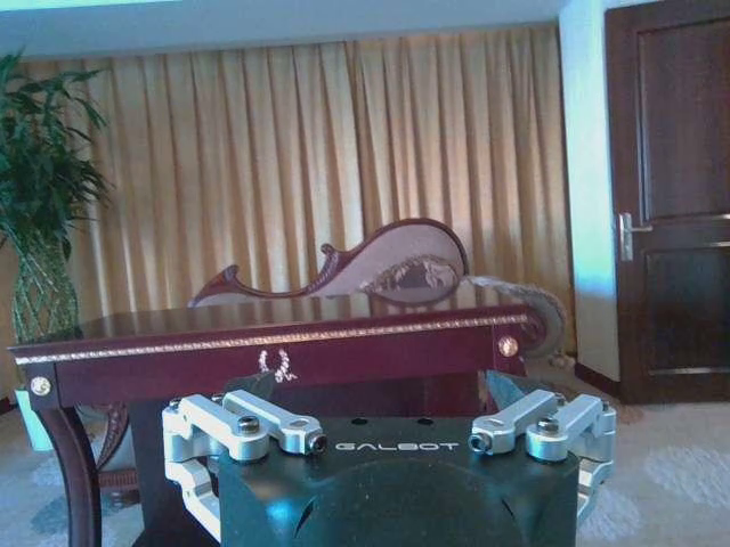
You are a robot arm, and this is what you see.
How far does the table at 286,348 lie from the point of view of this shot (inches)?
40.3 inches.
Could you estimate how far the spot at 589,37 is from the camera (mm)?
2397 millimetres.
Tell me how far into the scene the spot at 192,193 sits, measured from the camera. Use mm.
3092 millimetres.
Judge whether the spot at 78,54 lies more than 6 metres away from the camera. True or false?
False.
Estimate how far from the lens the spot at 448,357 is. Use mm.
1033 millimetres.
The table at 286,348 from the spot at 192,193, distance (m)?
2.415 metres.
